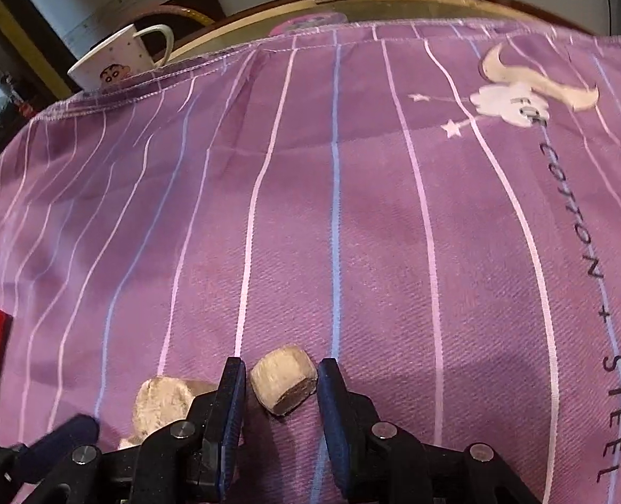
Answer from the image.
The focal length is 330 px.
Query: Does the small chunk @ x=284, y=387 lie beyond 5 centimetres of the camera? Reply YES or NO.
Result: YES
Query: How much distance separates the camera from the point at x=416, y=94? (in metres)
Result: It's roughly 0.206 metres from the lens.
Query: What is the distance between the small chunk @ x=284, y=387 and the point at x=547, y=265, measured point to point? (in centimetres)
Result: I'd say 11.7 centimetres.
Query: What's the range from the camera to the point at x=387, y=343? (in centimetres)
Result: Maybe 12.3 centimetres.
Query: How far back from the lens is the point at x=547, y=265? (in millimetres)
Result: The point at x=547, y=265 sits about 112 millimetres away.
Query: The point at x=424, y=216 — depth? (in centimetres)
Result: Around 14.9 centimetres.
